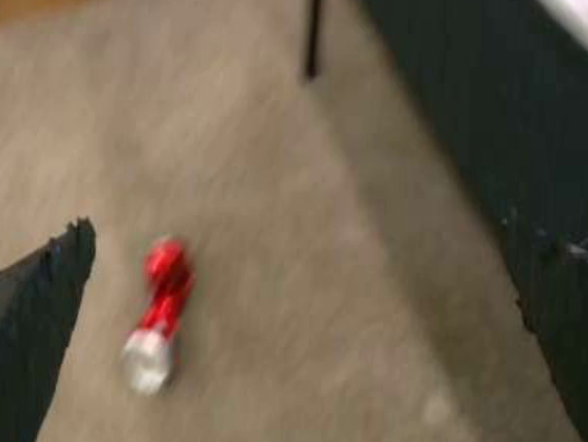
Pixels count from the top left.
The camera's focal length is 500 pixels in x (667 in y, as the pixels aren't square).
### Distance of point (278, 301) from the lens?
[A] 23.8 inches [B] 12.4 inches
[A]

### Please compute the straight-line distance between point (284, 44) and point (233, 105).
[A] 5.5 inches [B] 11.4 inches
[A]

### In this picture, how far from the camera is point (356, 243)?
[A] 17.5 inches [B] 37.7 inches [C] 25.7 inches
[C]

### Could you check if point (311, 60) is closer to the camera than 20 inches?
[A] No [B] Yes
[A]

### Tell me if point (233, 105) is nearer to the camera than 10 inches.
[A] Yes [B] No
[B]

